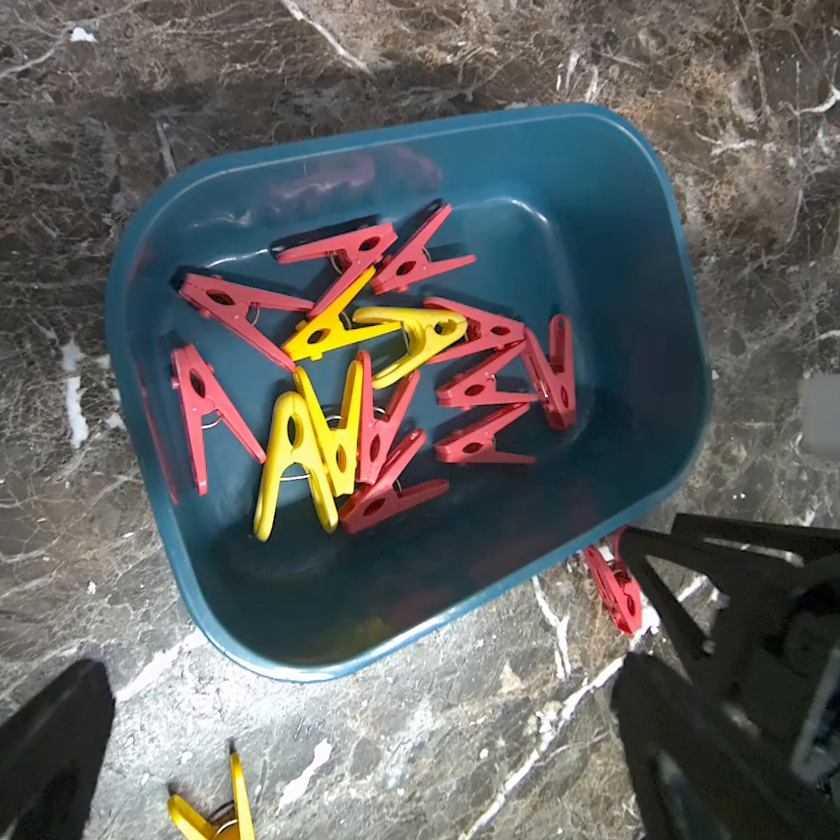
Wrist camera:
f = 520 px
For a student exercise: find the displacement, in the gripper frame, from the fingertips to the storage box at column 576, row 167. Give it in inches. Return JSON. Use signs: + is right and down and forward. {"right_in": 4.3, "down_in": -2.4, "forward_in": 8.3}
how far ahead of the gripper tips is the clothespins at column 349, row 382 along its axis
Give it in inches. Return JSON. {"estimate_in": 5.9}
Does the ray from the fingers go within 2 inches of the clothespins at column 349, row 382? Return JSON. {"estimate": true}
